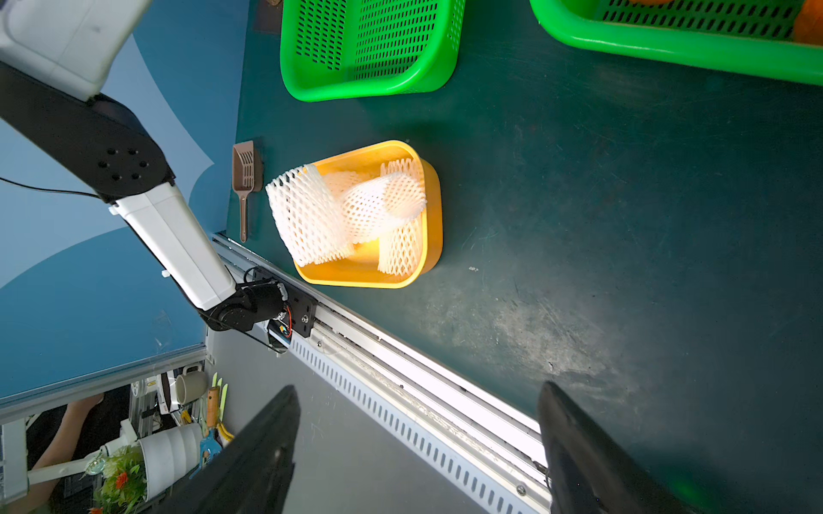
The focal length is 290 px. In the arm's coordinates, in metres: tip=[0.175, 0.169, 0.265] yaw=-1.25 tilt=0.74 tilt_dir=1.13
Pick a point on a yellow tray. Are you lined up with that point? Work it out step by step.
Yellow tray: pixel (352, 272)
Spot straight below the gripper: (546, 296)
Offset right in the image ~ -0.256 m
Offset up in the image ~ 0.014 m
Image right, in the arm's axes = (cos(yaw), sin(yaw)) = (cos(-1.25), sin(-1.25)) = (0.315, -0.949)
Image up, in the arm's axes = (-sin(yaw), cos(yaw)) = (0.949, 0.315)
Move = offset right * image right + offset up * image up = -0.256 * (0.315, -0.949) + 0.014 * (0.949, 0.315) = (-0.067, 0.247) m
New position = tip + move = (0.175, 0.169) + (-0.067, 0.247) = (0.108, 0.416) m
Distance to move = sqrt((-0.067)**2 + 0.247**2) = 0.256 m
Lined up (within 0.02 m)? 0.256 >= 0.02, so no
